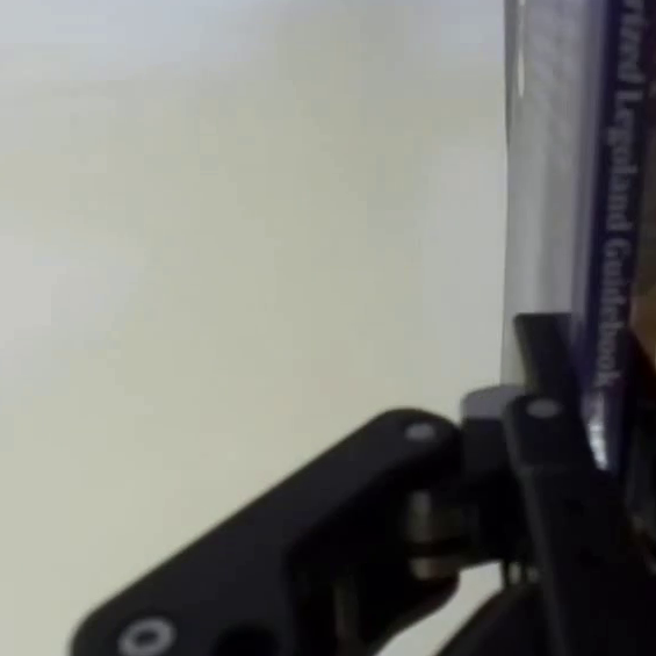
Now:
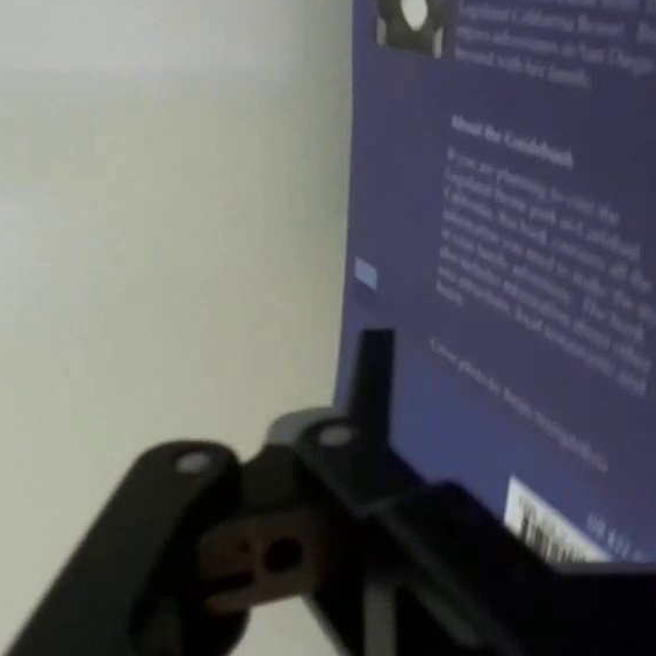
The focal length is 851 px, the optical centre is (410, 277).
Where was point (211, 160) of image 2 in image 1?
hidden
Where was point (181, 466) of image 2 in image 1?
on the gripper
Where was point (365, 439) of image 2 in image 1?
on the gripper
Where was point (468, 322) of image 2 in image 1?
out of view
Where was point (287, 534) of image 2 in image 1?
on the gripper
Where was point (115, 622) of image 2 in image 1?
on the gripper
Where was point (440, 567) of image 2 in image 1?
on the gripper
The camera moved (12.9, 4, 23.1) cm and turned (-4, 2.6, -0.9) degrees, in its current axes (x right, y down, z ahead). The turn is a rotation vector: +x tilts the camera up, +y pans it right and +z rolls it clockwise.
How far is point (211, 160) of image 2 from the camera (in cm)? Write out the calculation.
In image 1: hidden, so can't triangulate
Depth by eye ≈ 31.7 cm
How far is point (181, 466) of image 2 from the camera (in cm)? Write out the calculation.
In image 1: it moves with the camera, so can't triangulate
Depth by eye ≈ 11.0 cm
